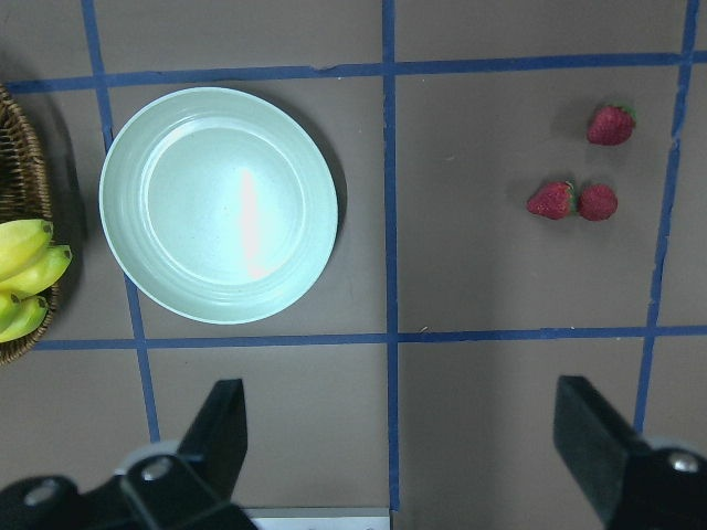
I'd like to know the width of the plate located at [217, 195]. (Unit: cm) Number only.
19.8
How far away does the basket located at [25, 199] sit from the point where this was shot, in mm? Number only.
444
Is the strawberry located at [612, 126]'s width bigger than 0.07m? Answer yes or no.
no
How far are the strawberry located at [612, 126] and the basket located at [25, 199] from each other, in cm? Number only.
49.0
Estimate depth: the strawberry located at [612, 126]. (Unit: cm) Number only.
40.3
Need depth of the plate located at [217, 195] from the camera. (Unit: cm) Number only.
44.7
